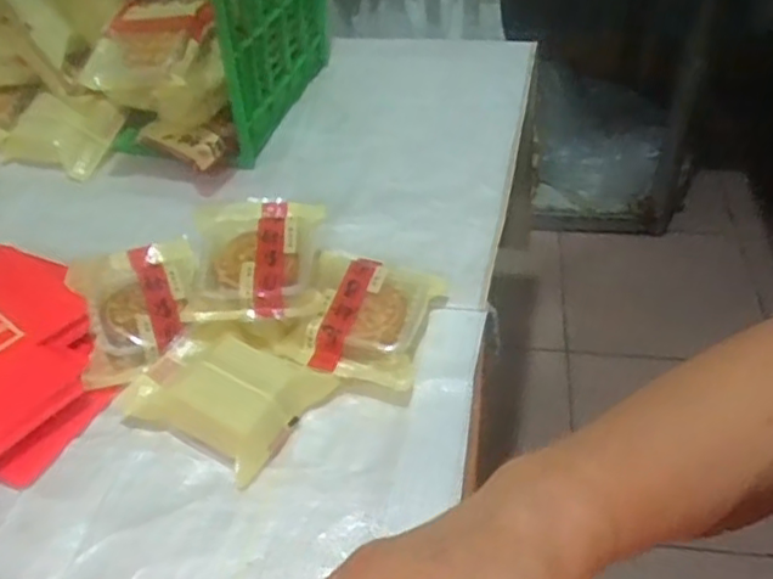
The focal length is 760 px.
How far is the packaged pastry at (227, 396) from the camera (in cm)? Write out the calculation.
Edge pixels: (116, 404), (338, 381)
True size ≈ 16.7 cm
Size in the image = √((338 - 116)² + (404 - 381)²) = 223 px
Depth = focal length × true size / size in the image = 760 × 16.7 / 223 = 56.9 cm
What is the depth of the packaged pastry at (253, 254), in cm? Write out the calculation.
Edge pixels: (196, 215), (325, 215)
True size ≈ 10.7 cm
Size in the image = 325 - 196 = 129 px
Depth = focal length × true size / size in the image = 760 × 10.7 / 129 = 63.0 cm
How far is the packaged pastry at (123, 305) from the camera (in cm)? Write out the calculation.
Edge pixels: (104, 254), (127, 383)
True size ≈ 11.1 cm
Size in the image = √((127 - 104)² + (383 - 254)²) = 131 px
Depth = focal length × true size / size in the image = 760 × 11.1 / 131 = 64.4 cm
